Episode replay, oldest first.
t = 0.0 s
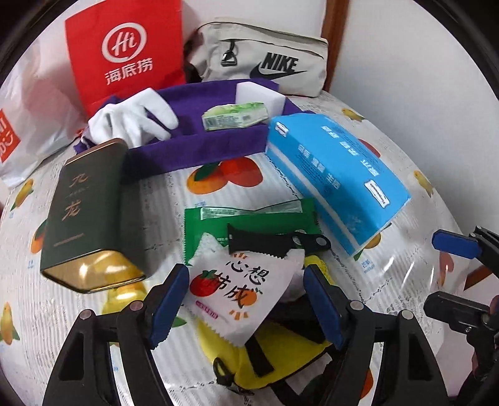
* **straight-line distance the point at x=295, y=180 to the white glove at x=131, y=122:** 0.209 m.
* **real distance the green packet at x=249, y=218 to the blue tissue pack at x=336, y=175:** 0.084 m.
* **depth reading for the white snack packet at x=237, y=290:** 0.102 m.
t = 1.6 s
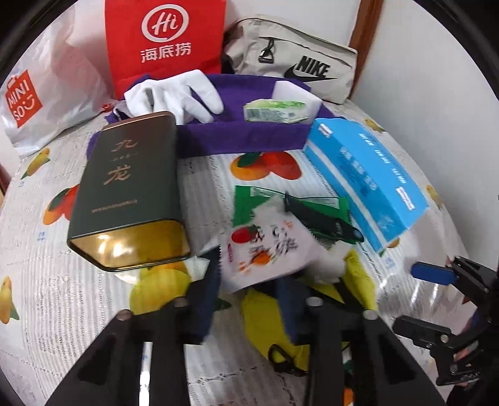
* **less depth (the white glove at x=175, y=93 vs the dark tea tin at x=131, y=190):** The dark tea tin.
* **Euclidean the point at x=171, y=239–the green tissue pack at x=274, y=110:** 0.187 m.
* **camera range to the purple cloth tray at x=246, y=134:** 0.199 m.
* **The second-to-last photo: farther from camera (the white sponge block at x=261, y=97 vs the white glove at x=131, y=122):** The white sponge block.
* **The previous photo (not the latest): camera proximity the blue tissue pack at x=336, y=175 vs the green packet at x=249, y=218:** The blue tissue pack.
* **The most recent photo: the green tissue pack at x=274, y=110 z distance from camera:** 0.204 m.
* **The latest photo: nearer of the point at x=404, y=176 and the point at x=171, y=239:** The point at x=171, y=239.
